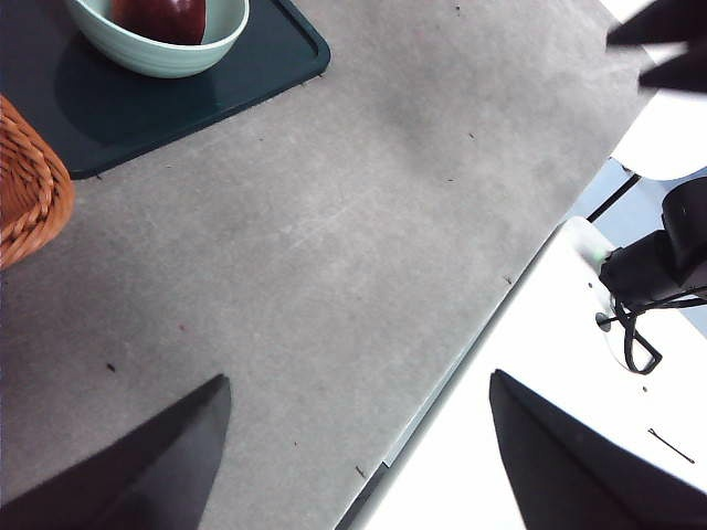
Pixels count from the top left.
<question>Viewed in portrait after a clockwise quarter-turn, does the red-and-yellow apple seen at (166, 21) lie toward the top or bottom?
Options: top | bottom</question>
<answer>top</answer>
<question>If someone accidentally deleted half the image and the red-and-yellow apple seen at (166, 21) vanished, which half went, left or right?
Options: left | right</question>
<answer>left</answer>
